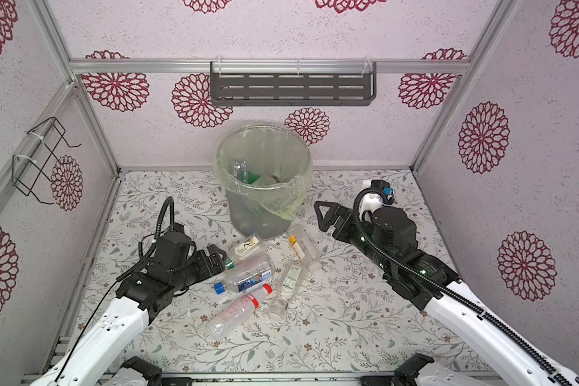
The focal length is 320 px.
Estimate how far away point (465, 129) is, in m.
1.014
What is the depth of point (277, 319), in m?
0.839
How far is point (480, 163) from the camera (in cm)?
95.1
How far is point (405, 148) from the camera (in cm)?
122.7
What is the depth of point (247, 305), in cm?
84.6
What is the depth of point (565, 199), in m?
0.694
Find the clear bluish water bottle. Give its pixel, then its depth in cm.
(240, 167), 93.7 cm
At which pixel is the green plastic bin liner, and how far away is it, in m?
(270, 167), 1.054 m
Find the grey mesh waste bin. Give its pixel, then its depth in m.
(263, 169), 1.056 m
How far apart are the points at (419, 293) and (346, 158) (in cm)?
82.0
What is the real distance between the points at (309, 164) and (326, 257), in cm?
31.0
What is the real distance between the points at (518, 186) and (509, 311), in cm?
33.2
